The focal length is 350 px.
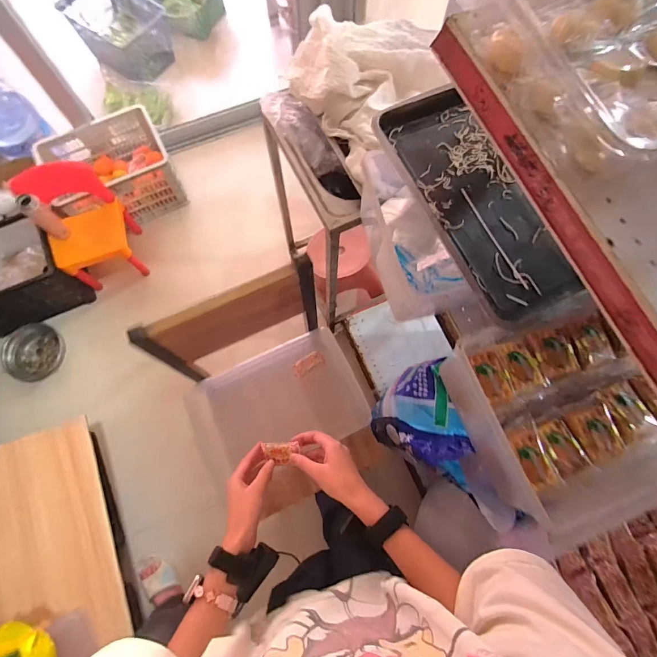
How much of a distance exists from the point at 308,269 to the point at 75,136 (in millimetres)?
1404

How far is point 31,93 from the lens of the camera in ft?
6.315

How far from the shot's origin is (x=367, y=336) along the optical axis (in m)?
1.302

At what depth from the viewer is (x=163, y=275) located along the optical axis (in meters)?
1.555

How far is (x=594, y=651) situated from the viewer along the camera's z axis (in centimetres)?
24.1

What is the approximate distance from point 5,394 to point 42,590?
74.1cm

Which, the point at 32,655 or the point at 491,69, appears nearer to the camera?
the point at 491,69

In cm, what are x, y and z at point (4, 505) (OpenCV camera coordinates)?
(-95.4, 52.4, 100.9)

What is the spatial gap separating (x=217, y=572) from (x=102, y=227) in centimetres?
135.7

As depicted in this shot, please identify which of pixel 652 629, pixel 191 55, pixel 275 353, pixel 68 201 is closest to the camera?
pixel 652 629

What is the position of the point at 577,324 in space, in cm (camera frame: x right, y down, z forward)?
(43.3, -0.4, 61.9)

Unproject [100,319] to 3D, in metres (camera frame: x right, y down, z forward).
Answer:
(-0.935, -0.029, 1.451)

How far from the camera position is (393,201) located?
73.8 centimetres

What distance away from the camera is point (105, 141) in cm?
152.4

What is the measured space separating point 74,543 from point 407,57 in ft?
5.047

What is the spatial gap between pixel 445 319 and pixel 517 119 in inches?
14.98

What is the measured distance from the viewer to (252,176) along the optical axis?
1.542m

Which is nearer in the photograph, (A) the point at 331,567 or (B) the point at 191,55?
(A) the point at 331,567

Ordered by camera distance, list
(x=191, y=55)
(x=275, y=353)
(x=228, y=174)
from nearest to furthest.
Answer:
(x=275, y=353)
(x=228, y=174)
(x=191, y=55)

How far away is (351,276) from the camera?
1360 millimetres

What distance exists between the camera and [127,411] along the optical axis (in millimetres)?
1401

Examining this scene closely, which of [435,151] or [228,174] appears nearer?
[435,151]

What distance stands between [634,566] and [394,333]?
86.1cm
